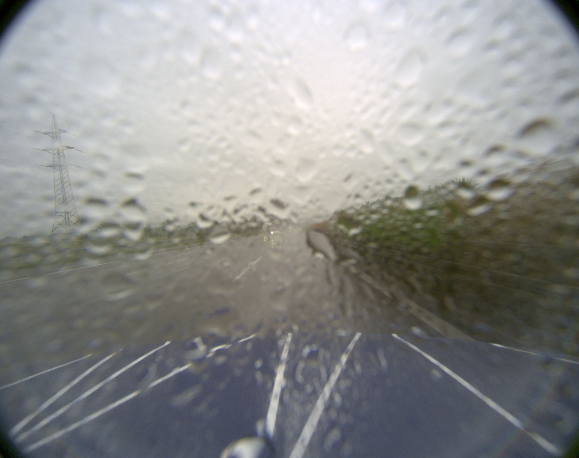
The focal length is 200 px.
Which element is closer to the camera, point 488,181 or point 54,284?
point 488,181

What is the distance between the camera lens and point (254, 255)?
1312cm

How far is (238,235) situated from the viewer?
2001 inches

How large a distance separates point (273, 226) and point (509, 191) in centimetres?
6448

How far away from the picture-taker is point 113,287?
6290 mm

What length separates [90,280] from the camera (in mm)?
7453

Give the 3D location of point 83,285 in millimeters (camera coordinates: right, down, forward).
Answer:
(-6893, 1794, 6759)

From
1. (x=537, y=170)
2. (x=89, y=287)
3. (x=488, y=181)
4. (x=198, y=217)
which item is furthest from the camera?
(x=198, y=217)

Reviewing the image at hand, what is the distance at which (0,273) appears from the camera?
9677 mm

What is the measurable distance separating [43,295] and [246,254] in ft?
29.8

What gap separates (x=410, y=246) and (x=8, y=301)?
1040cm

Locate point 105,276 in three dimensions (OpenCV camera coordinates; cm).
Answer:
(-750, 182, 823)

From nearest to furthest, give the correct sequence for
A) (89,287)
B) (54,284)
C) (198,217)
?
(89,287) → (54,284) → (198,217)

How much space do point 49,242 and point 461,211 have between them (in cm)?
9286

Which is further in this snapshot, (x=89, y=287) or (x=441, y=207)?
(x=89, y=287)

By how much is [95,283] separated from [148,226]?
270ft

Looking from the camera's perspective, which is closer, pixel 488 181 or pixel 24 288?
pixel 488 181

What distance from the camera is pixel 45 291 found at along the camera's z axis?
6189mm

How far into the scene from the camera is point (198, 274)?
25.8ft

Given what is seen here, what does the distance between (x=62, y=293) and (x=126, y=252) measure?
13.8m

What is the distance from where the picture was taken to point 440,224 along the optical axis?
443 centimetres

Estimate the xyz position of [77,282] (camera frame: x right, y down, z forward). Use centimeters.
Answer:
(-756, 182, 722)

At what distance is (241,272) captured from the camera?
8.07 m
